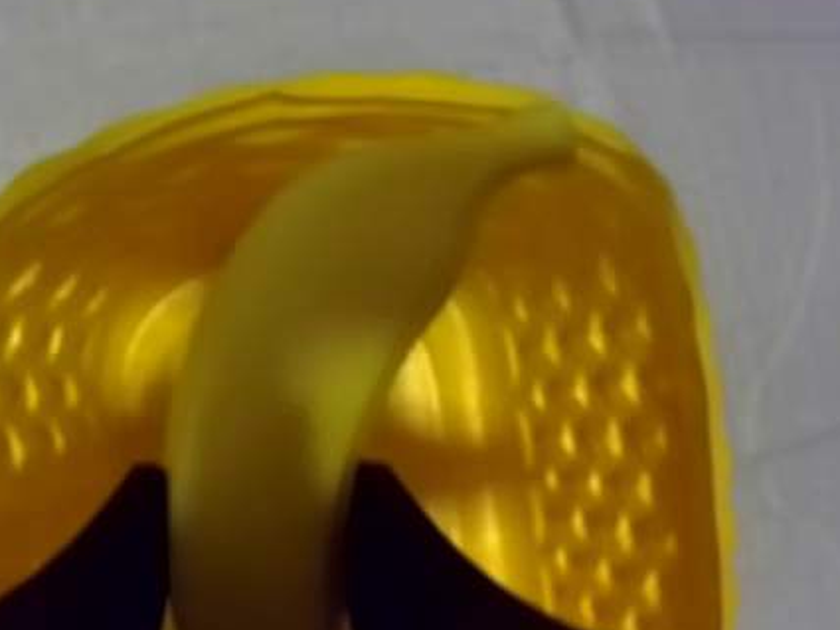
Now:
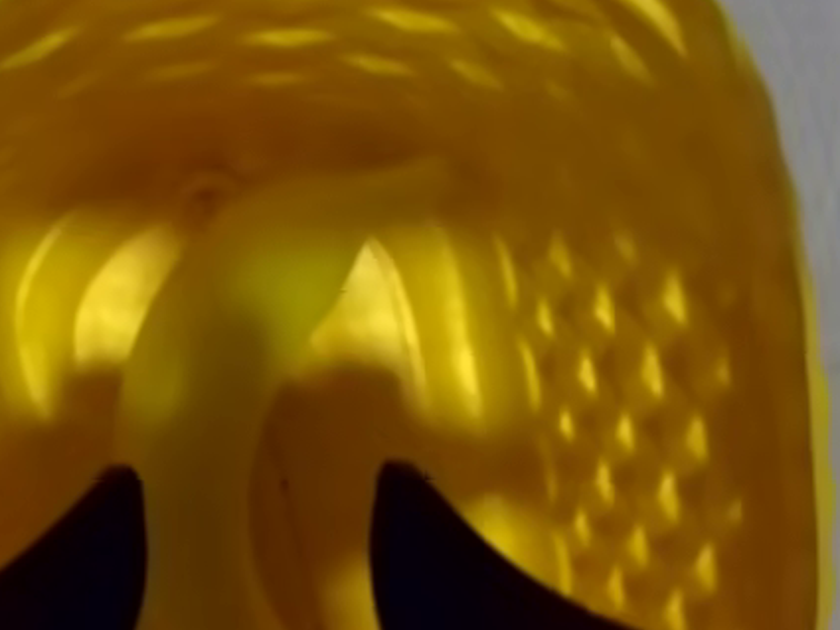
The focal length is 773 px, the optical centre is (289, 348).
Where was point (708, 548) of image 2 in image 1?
[652, 573]
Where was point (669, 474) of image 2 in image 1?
[625, 517]
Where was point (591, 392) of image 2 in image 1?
[570, 452]
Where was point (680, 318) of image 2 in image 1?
[634, 400]
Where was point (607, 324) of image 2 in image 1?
[583, 402]
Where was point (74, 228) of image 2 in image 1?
[176, 302]
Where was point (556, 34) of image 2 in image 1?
[555, 187]
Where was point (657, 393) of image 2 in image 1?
[617, 455]
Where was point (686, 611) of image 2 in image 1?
[638, 624]
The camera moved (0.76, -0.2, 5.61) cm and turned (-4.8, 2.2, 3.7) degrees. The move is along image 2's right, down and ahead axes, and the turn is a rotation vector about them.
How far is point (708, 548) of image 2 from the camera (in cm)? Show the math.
Same point in image 1: (652, 573)
Lens distortion: too large to triangulate
Depth by eye ≈ 14.0 cm
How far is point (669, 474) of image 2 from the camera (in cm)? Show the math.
Same point in image 1: (625, 517)
Lens distortion: too large to triangulate
Depth by eye ≈ 15.1 cm
